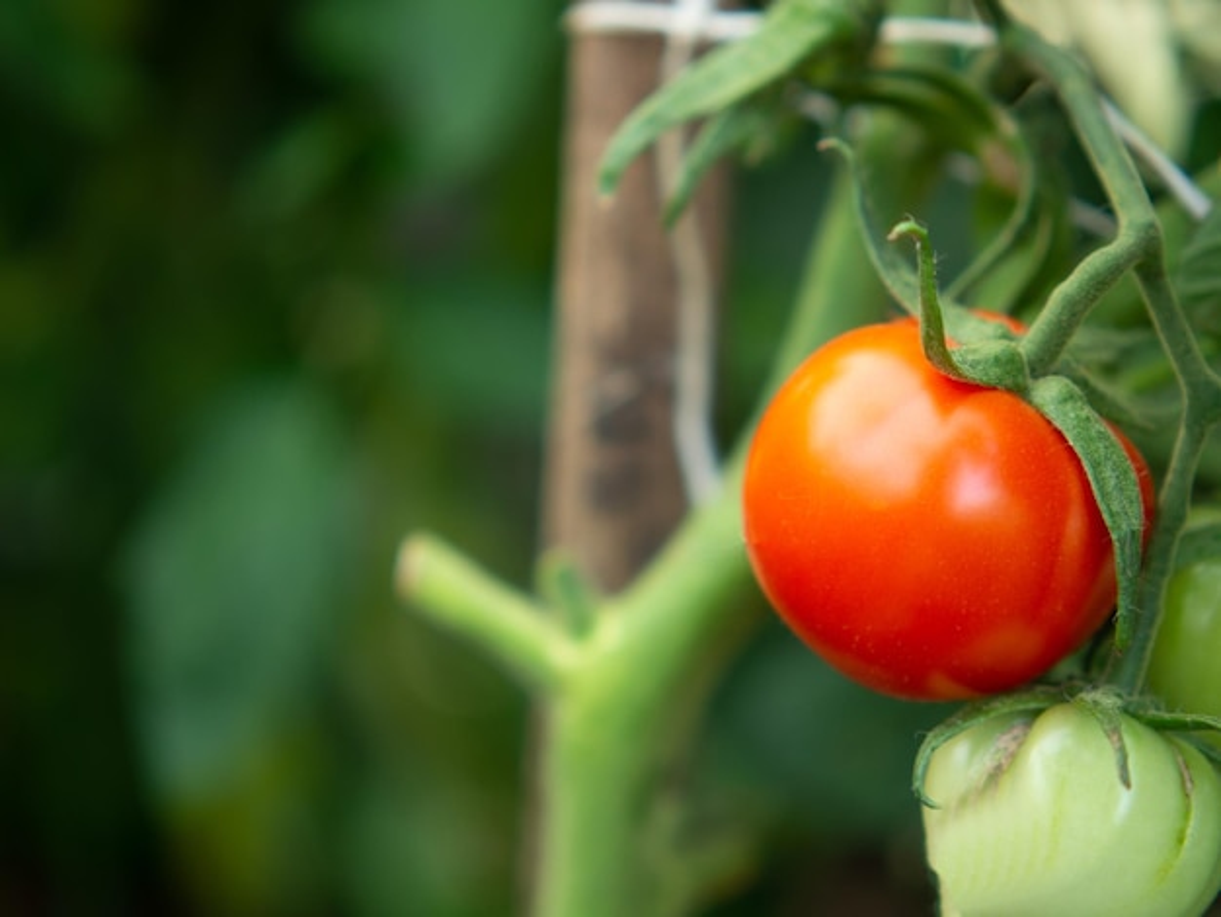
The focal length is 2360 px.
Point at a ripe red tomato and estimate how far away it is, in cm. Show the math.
Location: (923, 523)
Edges: (775, 398), (1075, 644)
Size in the image = √((1075 - 775)² + (644 - 398)²) = 388 px
Real size ≈ 5.3 cm
Distance from the camera = focal length × real size / size in the image = 2360 × 5.3 / 388 = 32.2 cm
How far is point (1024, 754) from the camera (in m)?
0.327
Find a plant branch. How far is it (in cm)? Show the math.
Location: (482, 609)
Edges: (398, 551), (564, 672)
Size in the image = √((564 - 398)² + (672 - 551)²) = 205 px
Real size ≈ 3.9 cm
Distance from the camera = focal length × real size / size in the image = 2360 × 3.9 / 205 = 44.9 cm
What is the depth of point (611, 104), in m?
0.465
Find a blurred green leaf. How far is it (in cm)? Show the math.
Location: (236, 586)
Edges: (182, 793), (291, 383)
Size in the image = √((291 - 182)² + (793 - 383)²) = 424 px
Real size ≈ 10.8 cm
Distance from the camera = focal length × real size / size in the image = 2360 × 10.8 / 424 = 60.1 cm
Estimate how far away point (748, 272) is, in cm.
61.7
